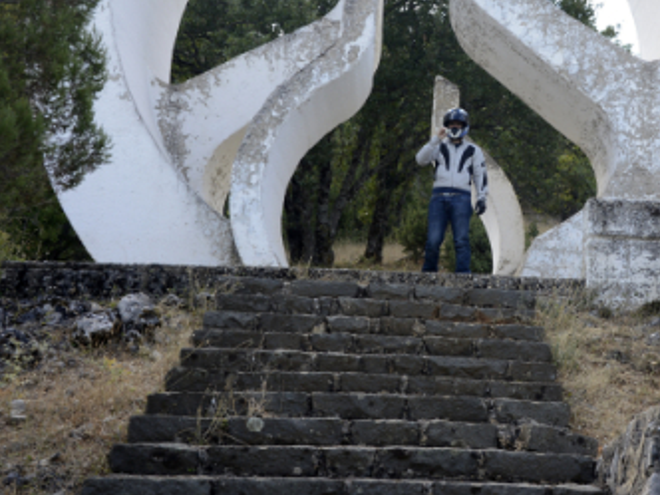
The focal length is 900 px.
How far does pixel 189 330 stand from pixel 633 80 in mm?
4326

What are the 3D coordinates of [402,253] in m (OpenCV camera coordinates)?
(1.68, 0.14, 20.87)

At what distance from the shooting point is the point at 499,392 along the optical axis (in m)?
5.35

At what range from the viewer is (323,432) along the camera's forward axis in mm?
4884

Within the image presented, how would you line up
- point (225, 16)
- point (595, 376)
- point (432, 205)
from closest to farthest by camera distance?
point (595, 376), point (432, 205), point (225, 16)

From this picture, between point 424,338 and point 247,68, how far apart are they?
495 centimetres

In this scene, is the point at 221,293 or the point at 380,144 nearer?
the point at 221,293

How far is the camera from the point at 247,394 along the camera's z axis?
17.0 ft

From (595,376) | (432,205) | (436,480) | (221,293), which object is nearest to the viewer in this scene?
(436,480)

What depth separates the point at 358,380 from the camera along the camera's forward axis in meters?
5.39

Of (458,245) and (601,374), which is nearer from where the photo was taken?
(601,374)

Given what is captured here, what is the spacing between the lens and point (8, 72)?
4.82 metres

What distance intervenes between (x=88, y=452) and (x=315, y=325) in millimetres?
1827

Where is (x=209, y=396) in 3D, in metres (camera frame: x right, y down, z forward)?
(-0.66, 0.83, 5.22)

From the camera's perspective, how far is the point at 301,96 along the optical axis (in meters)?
8.54

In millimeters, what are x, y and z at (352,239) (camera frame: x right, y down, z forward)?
(586, -203, 22832)

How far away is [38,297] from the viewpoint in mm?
7287

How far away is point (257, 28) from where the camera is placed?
16302 mm

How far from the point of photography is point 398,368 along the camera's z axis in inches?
221

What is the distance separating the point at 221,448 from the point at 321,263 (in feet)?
40.9

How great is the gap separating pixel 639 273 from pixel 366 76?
3.58m

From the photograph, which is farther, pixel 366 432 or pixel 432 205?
pixel 432 205

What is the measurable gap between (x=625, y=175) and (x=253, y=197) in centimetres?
328
